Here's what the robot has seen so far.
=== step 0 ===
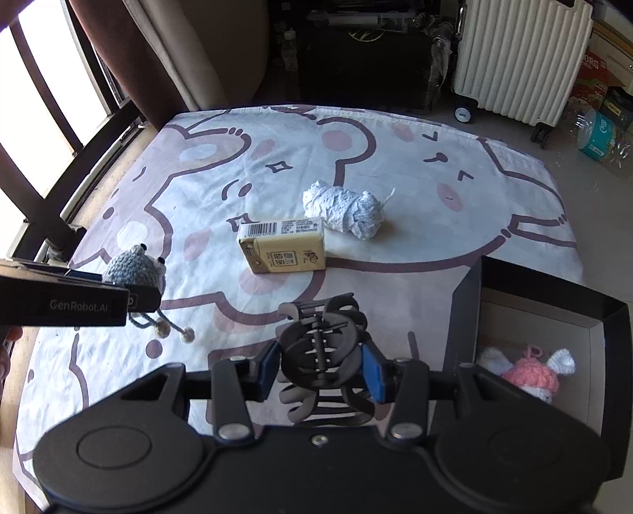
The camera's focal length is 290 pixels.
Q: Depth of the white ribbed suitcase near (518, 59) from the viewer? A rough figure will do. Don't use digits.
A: Nineteen inches.
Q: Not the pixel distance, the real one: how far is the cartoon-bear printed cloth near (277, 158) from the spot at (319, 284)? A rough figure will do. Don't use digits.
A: Eight inches.
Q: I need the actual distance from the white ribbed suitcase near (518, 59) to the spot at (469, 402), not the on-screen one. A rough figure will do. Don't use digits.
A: Thirty-four inches.
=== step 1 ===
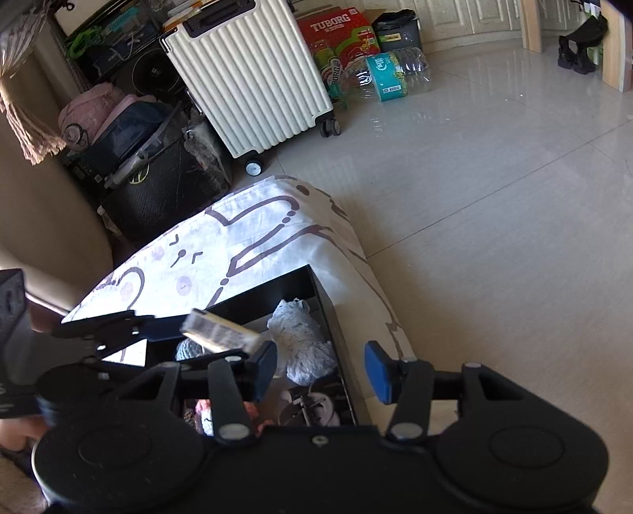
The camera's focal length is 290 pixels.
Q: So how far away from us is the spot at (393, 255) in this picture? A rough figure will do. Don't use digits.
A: Twenty-one inches.
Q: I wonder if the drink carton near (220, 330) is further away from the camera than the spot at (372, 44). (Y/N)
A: N.
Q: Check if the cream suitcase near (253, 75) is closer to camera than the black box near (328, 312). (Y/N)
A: N.
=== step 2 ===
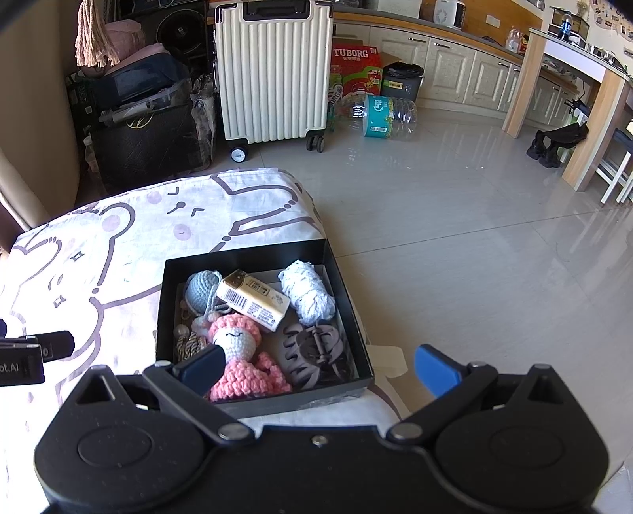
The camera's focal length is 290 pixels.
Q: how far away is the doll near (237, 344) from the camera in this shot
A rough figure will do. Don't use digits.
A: Eleven inches.
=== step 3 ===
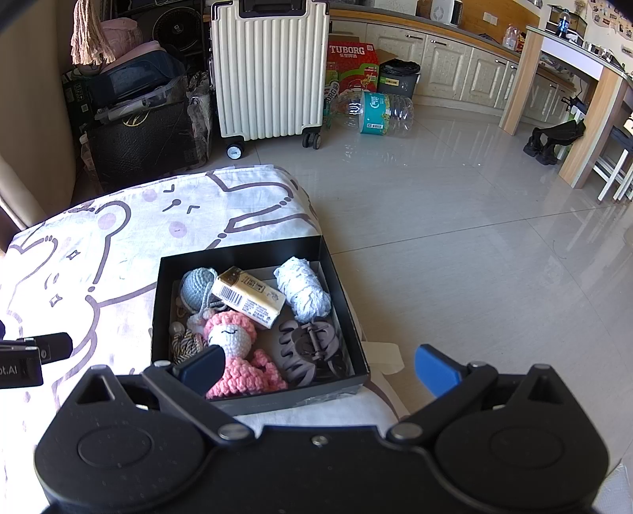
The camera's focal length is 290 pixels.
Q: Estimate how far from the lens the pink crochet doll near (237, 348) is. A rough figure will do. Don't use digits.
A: Eleven inches.
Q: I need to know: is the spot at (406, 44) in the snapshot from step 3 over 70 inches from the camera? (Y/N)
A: N.
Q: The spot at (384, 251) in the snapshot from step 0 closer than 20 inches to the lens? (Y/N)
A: Y.
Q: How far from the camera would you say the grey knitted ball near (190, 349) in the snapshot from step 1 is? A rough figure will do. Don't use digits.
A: Ten inches.
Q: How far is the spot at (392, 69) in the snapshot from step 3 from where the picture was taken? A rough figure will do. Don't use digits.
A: Forty inches.
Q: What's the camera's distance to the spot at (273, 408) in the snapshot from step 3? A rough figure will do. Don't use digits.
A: Ten inches.
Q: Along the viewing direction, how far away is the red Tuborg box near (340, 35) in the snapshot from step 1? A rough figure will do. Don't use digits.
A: Thirty-three inches.
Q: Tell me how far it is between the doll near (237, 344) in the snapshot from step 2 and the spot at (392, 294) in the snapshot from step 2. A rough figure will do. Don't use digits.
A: Sixteen inches.
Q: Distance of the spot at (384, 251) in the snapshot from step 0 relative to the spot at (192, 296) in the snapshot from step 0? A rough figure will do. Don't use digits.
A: Eight inches.
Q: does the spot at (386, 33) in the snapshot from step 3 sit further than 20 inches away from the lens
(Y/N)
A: Y.
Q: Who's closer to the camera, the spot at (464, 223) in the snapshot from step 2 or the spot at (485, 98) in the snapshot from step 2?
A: The spot at (464, 223) in the snapshot from step 2.
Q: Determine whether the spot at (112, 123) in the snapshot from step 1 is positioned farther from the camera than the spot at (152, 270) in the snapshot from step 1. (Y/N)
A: Y.
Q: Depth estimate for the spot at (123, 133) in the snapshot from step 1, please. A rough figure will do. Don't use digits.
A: Twenty-seven inches.
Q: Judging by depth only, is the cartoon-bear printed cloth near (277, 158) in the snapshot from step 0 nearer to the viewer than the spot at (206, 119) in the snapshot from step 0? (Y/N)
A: Y.
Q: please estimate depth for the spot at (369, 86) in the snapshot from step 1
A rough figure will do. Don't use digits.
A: Thirty-four inches.
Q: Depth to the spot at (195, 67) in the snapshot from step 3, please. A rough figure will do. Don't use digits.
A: Thirty-eight inches.
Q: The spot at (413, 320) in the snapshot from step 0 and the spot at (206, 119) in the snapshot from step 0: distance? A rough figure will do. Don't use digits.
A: Nineteen inches.
